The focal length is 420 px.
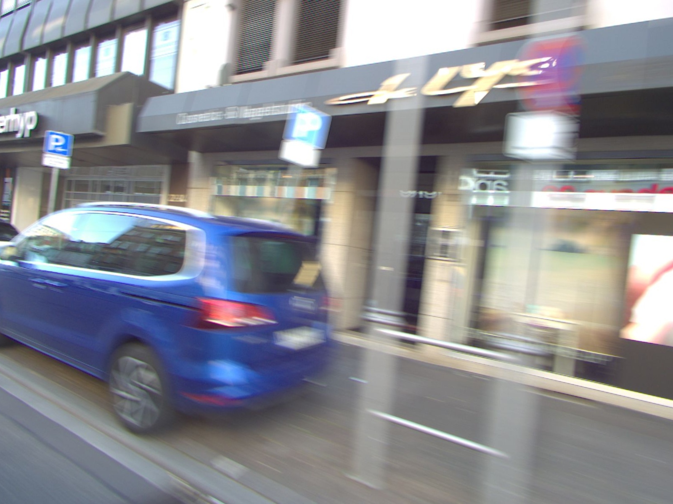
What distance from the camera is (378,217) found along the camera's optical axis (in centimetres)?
786

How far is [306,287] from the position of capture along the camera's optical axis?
3.45 m

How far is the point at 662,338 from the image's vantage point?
16.0ft

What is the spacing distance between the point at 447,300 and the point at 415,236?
1789mm

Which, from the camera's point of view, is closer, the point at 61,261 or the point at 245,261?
the point at 245,261

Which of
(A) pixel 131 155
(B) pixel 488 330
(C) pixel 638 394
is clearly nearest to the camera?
(C) pixel 638 394

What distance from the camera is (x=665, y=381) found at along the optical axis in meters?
4.75

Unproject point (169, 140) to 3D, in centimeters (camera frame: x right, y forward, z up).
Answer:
(-323, 792, 205)

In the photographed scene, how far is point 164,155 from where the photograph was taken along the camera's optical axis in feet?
27.9

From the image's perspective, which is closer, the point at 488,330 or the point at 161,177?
the point at 488,330

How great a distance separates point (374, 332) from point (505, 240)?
8.51 feet

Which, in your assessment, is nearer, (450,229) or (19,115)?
(450,229)

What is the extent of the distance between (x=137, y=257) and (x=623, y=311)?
546cm

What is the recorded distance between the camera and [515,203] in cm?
567

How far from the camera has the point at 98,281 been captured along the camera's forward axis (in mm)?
3415

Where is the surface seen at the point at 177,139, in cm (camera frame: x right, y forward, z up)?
(-296, 766, 201)

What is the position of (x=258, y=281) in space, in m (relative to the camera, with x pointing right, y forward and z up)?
(-0.59, 3.09, -0.21)

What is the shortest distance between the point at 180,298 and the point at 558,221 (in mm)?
5220

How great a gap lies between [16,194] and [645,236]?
16.4m

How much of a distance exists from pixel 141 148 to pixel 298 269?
6143 mm

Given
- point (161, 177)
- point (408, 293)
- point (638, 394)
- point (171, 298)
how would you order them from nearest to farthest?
1. point (171, 298)
2. point (638, 394)
3. point (408, 293)
4. point (161, 177)

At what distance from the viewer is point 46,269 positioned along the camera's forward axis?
380 centimetres

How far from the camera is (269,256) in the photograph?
3200mm
